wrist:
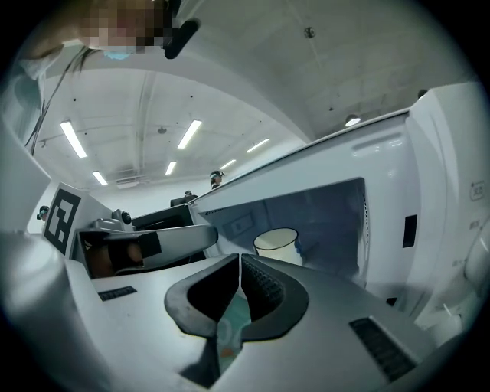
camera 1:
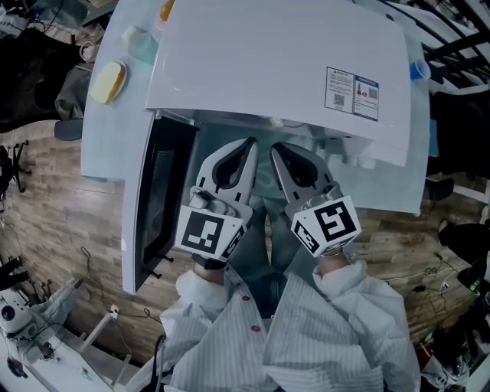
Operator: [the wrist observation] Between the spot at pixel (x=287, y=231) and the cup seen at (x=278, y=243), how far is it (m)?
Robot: Best guess: 0.028m.
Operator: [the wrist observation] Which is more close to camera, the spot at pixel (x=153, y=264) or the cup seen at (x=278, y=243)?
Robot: The spot at pixel (x=153, y=264) is nearer the lens.
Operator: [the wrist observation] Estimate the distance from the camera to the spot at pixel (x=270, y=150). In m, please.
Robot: That's 5.312m.
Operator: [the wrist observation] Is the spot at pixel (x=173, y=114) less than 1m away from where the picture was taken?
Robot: no
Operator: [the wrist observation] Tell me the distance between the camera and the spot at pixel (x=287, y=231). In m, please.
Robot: 0.191m.
